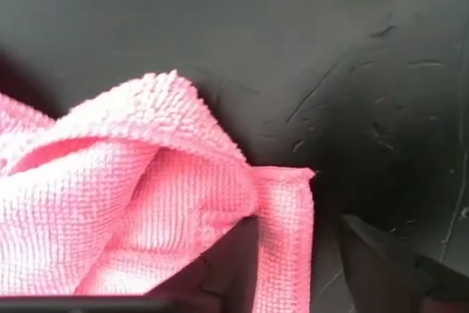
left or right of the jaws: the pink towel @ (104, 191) left
